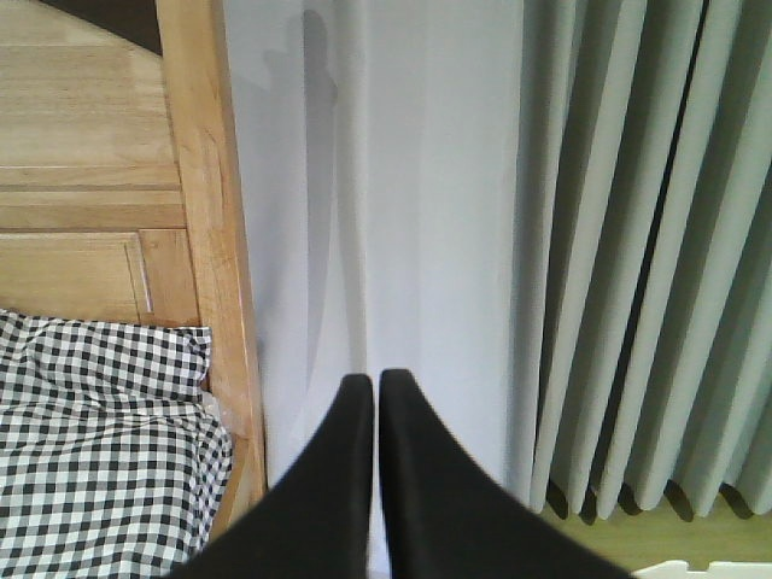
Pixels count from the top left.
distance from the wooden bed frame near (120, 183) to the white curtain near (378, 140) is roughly 34.0 cm
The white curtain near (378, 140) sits 82.2 cm from the camera.
